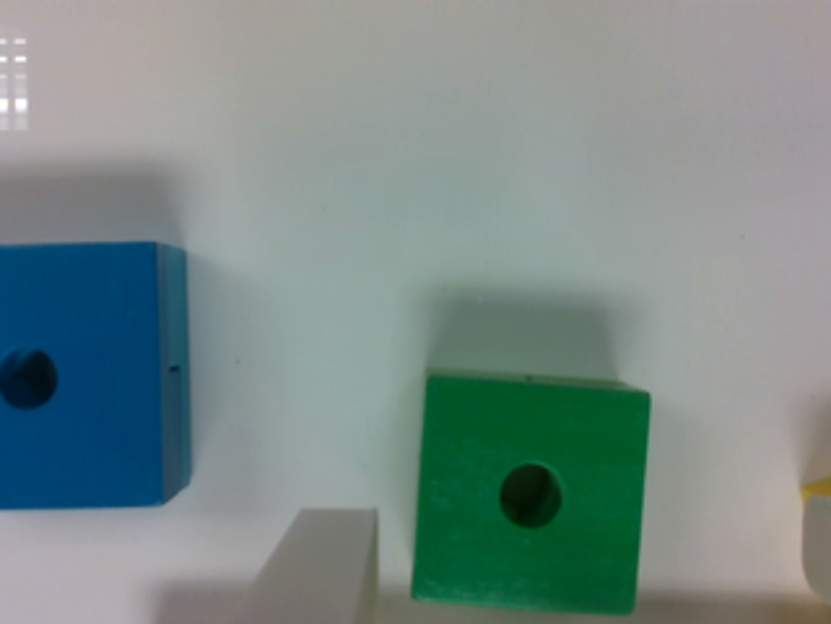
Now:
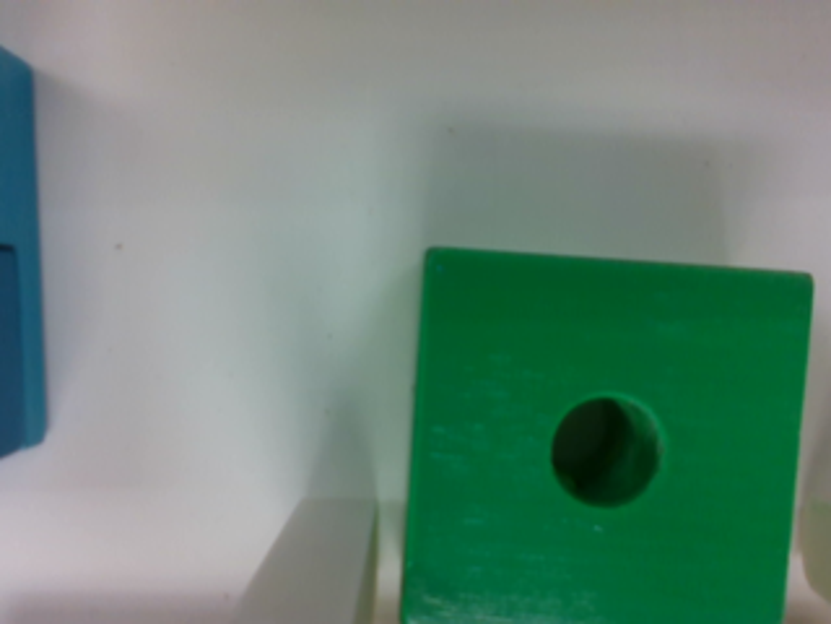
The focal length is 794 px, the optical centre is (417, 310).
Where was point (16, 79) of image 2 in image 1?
[177, 259]
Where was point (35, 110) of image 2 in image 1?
[187, 278]
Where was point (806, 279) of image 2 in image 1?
[646, 396]
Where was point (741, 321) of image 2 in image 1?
[608, 420]
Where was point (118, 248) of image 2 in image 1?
[236, 362]
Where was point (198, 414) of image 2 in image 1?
[284, 467]
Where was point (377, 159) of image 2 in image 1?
[398, 307]
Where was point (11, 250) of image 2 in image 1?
[177, 369]
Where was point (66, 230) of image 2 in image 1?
[204, 351]
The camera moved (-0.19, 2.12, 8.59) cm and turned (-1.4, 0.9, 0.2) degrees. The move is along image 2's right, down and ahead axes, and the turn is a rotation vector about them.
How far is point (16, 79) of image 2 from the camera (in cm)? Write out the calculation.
In image 1: (177, 259)
Lens distortion: small
Corrected for the turn = (177, 259) rotated by (1.4, -0.9, -0.2) degrees = (163, 240)
Shift in y = 240 - 79 = 161 px
Pixels from centre = 240 - 310 = -70 px
Depth = (focal length * move down - pixels from centre * move ahead) / shift = (794 * 2.12 - (-70) * 8.59) / 161 = (1683.28 - (-601.3)) / 161 = 2284.58 / 161 = 14.2 cm
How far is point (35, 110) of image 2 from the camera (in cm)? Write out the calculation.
In image 1: (187, 278)
Lens distortion: small
Corrected for the turn = (187, 278) rotated by (1.4, -0.9, -0.2) degrees = (173, 259)
Shift in y = 259 - 110 = 149 px
Pixels from centre = 259 - 310 = -51 px
Depth = (focal length * move down - pixels from centre * move ahead) / shift = (794 * 2.12 - (-51) * 8.59) / 149 = (1683.28 - (-438.09)) / 149 = 2121.37 / 149 = 14.2 cm
